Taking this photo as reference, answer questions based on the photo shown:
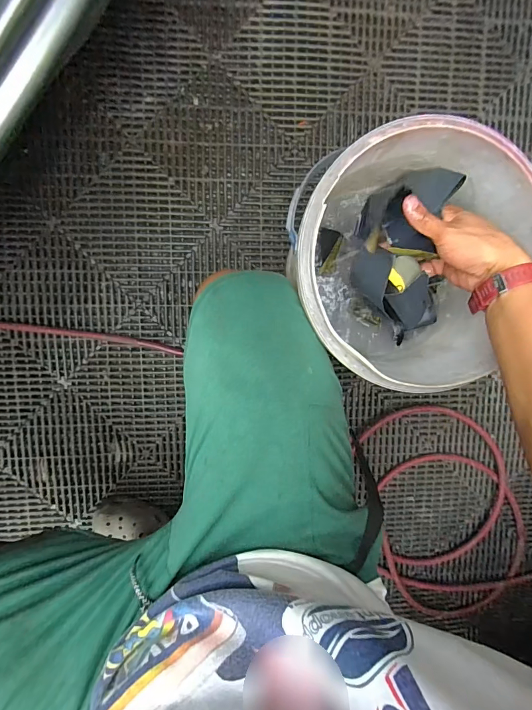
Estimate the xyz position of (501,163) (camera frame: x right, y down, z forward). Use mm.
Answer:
(272, -221, 433)

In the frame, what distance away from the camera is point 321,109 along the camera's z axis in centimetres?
67.0

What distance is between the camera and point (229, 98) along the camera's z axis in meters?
0.659

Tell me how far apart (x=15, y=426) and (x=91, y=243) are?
1.213 feet

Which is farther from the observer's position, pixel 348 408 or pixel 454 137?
pixel 348 408

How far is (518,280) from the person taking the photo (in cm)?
37.7

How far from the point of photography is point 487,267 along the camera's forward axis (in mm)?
391

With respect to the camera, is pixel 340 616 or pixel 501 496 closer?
pixel 340 616

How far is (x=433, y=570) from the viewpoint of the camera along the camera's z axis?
825mm

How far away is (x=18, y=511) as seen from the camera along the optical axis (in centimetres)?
72.5

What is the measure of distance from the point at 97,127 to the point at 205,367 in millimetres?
526

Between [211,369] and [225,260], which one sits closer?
[211,369]

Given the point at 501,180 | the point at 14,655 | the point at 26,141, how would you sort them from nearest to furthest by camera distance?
the point at 14,655, the point at 501,180, the point at 26,141

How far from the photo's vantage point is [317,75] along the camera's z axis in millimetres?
663

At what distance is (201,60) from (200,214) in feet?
0.842

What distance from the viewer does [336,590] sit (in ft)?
1.206

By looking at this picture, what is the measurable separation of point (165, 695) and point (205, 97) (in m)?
0.800

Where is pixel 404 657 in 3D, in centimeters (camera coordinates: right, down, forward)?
(7.8, 17.0, 21.1)

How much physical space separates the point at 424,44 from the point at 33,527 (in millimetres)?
1156

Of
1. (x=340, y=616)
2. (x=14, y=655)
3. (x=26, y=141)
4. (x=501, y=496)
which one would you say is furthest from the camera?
(x=501, y=496)

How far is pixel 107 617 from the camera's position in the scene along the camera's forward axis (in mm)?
407

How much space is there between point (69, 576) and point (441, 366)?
0.509 metres

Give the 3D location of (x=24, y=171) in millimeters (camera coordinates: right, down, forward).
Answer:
(-411, -313, 639)
